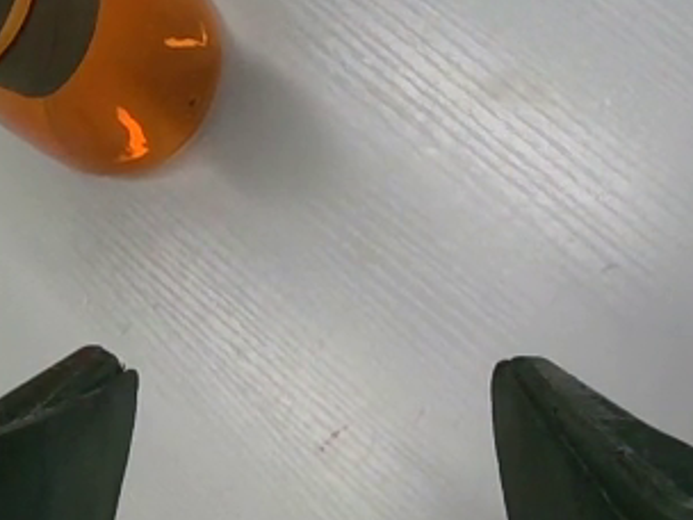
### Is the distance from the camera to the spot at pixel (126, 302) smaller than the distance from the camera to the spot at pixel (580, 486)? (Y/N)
N

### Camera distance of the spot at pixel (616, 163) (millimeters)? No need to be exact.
The camera depth at the spot at pixel (616, 163) is 301 mm.

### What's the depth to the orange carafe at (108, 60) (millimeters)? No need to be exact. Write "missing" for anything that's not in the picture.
The estimated depth of the orange carafe at (108, 60) from the camera is 290 mm.

